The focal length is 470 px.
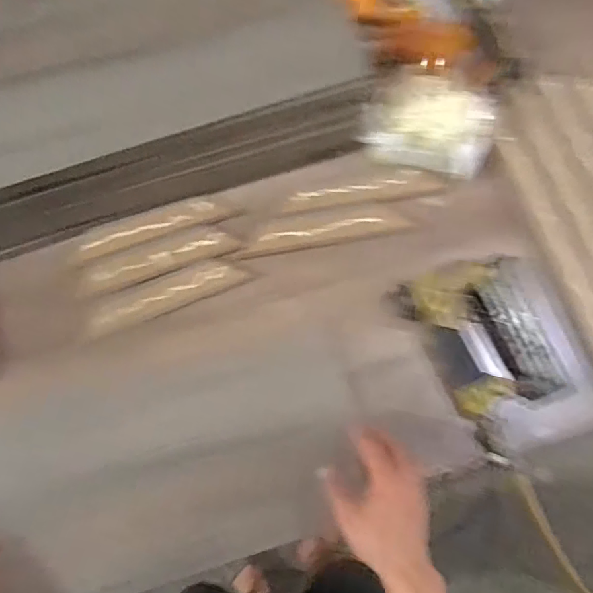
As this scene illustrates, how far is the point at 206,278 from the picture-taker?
58.6 cm

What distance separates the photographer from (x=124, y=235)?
23.63 inches

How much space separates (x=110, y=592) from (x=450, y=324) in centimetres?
48.5

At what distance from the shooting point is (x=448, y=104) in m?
0.620

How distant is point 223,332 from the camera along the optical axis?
0.556 meters

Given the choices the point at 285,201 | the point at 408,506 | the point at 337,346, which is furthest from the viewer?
the point at 285,201

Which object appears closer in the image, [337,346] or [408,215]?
[337,346]

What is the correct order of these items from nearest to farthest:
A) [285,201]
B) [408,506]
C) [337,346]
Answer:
[408,506] < [337,346] < [285,201]

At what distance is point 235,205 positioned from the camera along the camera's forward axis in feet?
2.037

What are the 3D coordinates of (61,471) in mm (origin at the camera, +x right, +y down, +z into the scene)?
(-267, 198, 503)

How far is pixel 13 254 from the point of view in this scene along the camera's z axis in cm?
57.2

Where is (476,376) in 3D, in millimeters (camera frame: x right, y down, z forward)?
(204, 94, 541)

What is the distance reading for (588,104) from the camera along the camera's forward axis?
666mm

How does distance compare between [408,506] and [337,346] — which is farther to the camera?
[337,346]

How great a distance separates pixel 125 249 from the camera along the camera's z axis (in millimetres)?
592

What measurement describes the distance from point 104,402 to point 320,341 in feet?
0.865

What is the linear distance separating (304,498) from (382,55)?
0.553m

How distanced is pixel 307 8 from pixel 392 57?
0.394 feet

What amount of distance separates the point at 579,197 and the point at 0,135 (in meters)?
0.680

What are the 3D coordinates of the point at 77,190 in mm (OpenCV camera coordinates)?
(-257, -120, 556)

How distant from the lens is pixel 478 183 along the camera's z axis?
2.067ft

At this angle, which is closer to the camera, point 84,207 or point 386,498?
point 386,498

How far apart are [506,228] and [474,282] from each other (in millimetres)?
93
